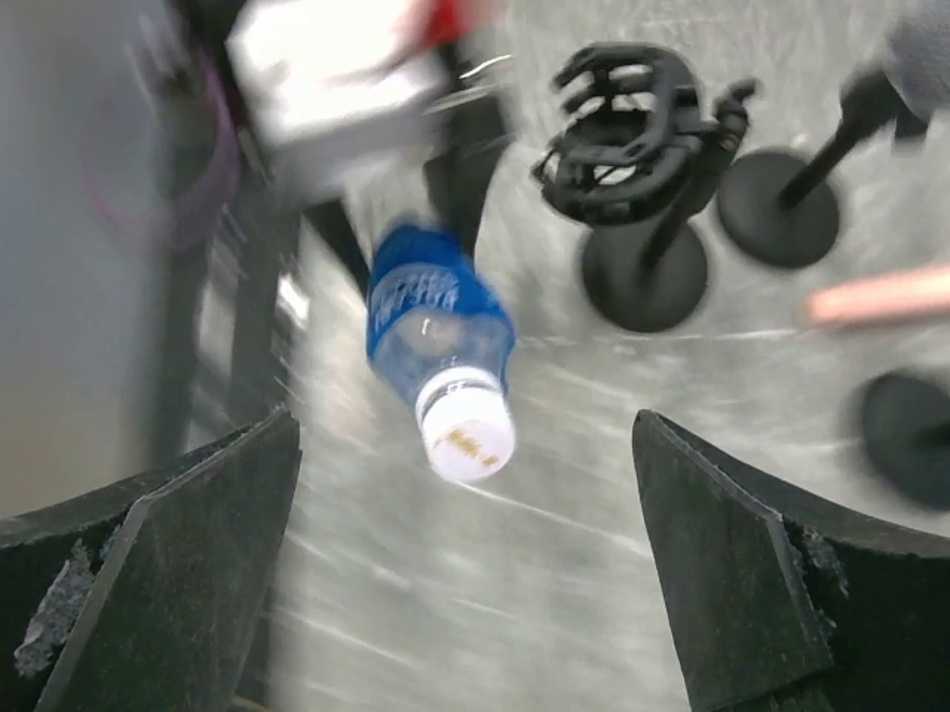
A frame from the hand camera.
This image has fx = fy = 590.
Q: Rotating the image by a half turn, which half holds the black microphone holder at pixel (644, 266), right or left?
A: left
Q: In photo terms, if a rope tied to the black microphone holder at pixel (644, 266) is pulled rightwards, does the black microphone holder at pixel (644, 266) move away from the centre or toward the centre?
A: away from the centre
